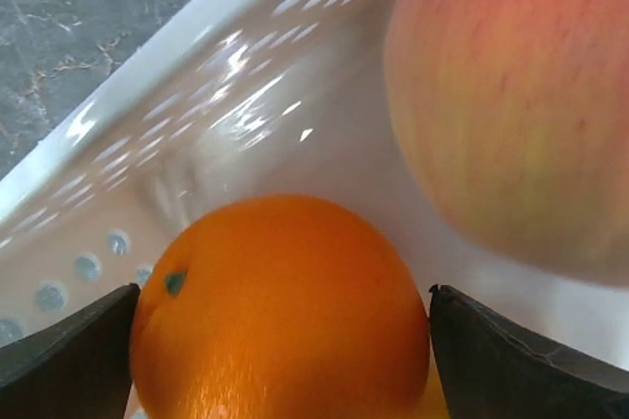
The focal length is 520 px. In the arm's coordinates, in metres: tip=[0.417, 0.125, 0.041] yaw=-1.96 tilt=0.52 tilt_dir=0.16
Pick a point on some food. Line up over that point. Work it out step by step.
Food: pixel (280, 332)
Going straight down, the gripper lands at: (284, 292)
Gap right in the picture ≈ 0.012 m
Gap up in the picture ≈ 0.017 m (as if seen from straight overhead; perspective puts the point's pixel below the landing spot)
Picture right, in the arm's axes = (cos(yaw), sin(yaw)) = (cos(-1.96), sin(-1.96)) = (-0.379, -0.925)
Picture up, in the arm's axes = (-sin(yaw), cos(yaw)) = (0.925, -0.379)
Move = gap right · picture right + gap up · picture up = 0.012 · (-0.379, -0.925) + 0.017 · (0.925, -0.379) = (0.011, -0.018) m
Target = tip + move = (0.417, 0.125) + (0.011, -0.018) = (0.428, 0.107) m
Distance to move = √(0.011² + (-0.018)²) = 0.021 m
Already lined up (within 0.02 m)? 0.021 ≥ 0.02, so no
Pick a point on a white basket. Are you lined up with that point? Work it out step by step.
White basket: pixel (254, 96)
Going straight down, the gripper lands at: (284, 292)
Gap right in the picture ≈ -0.017 m
Gap up in the picture ≈ 0.050 m
Picture right, in the arm's axes = (cos(yaw), sin(yaw)) = (cos(-1.96), sin(-1.96)) = (-0.379, -0.925)
Picture up, in the arm's axes = (-sin(yaw), cos(yaw)) = (0.925, -0.379)
Move = gap right · picture right + gap up · picture up = -0.017 · (-0.379, -0.925) + 0.050 · (0.925, -0.379) = (0.053, -0.003) m
Target = tip + move = (0.417, 0.125) + (0.053, -0.003) = (0.470, 0.122) m
Distance to move = √(0.053² + (-0.003)²) = 0.053 m
Lined up (within 0.02 m)? 0.053 ≥ 0.02, so no
